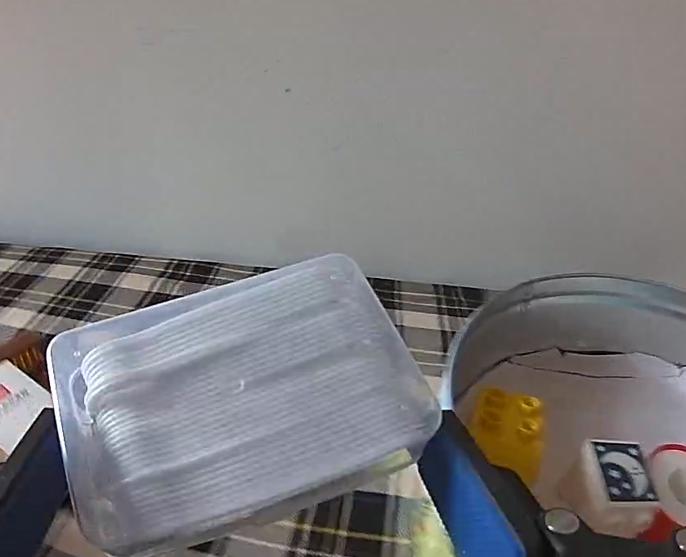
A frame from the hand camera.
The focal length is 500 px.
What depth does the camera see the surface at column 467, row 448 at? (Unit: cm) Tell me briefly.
The distance from the camera to the surface at column 467, row 448 is 9.5cm.

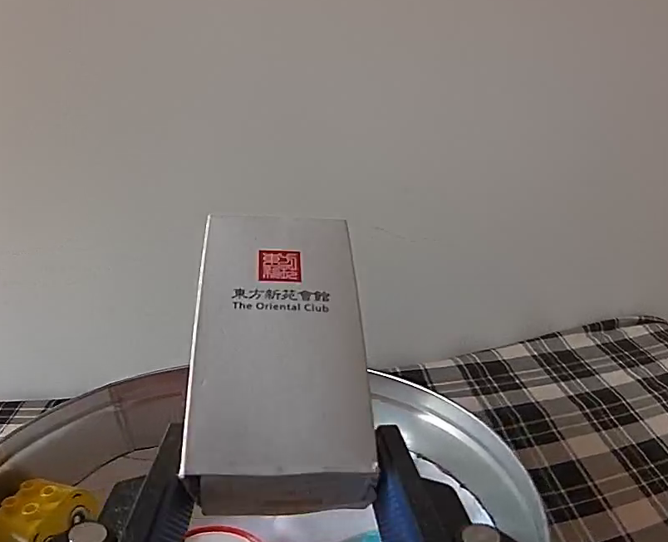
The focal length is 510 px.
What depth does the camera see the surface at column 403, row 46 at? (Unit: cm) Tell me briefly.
The distance from the camera to the surface at column 403, row 46 is 34.4cm.

